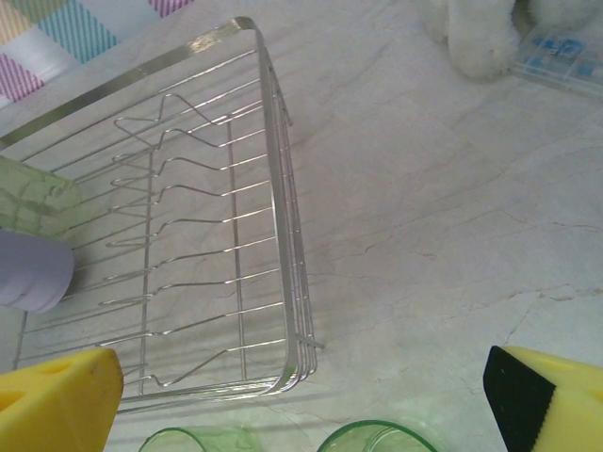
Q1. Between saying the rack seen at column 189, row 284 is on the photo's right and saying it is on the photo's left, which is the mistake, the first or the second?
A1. The first.

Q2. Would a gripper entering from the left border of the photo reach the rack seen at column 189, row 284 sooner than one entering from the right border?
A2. Yes.

